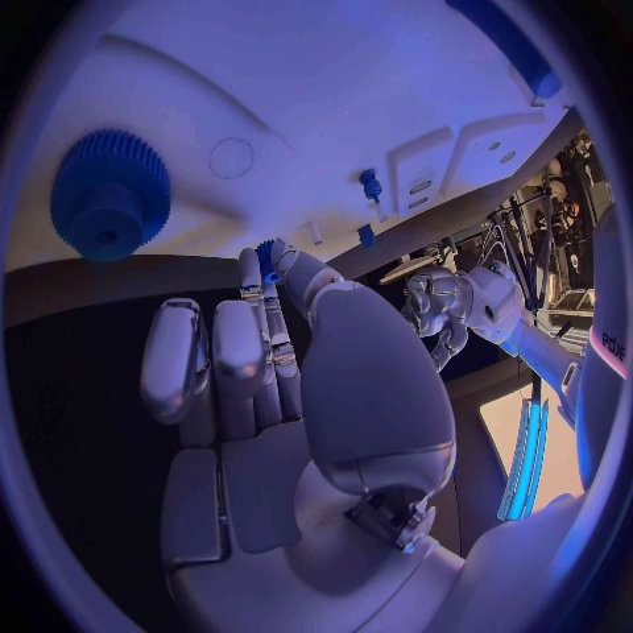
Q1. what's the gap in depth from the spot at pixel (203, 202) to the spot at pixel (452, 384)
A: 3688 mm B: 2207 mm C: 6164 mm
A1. B: 2207 mm

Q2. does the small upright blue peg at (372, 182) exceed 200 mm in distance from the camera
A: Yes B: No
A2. B: No

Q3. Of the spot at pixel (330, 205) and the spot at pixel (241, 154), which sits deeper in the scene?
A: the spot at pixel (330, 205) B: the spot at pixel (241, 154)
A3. A: the spot at pixel (330, 205)

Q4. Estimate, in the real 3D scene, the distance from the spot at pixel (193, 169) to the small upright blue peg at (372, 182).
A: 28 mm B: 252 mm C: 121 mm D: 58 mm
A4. C: 121 mm

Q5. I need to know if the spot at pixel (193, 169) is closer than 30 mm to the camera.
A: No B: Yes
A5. A: No

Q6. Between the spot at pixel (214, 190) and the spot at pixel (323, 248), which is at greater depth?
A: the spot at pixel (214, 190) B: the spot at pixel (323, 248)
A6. B: the spot at pixel (323, 248)

